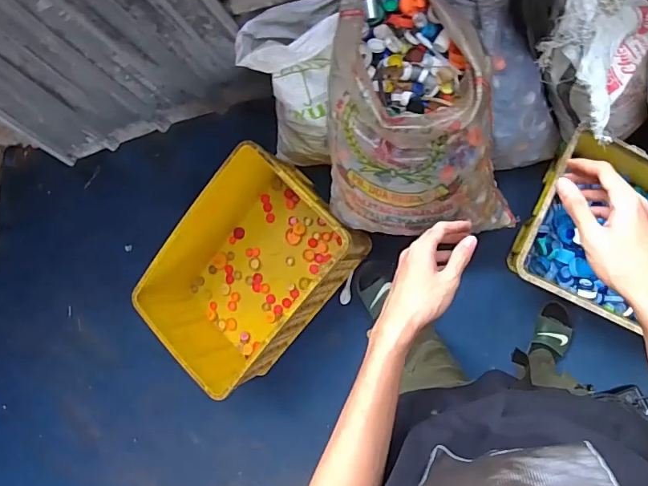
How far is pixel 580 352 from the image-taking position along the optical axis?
1279 mm

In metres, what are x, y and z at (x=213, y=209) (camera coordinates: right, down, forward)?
(-0.335, -0.099, 1.456)

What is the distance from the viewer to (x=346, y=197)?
3.863 feet

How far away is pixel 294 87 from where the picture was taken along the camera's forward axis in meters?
1.219

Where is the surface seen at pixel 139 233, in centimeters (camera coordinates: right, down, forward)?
(-75.1, -3.8, 188.1)

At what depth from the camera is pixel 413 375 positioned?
815 mm

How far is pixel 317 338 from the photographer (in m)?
1.594

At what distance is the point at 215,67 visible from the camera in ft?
4.749

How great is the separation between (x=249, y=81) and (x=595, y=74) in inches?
42.61

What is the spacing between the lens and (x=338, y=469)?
0.444 meters

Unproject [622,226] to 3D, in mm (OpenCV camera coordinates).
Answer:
(256, -15, 370)

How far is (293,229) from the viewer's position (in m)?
1.588

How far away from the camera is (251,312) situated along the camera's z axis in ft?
5.425
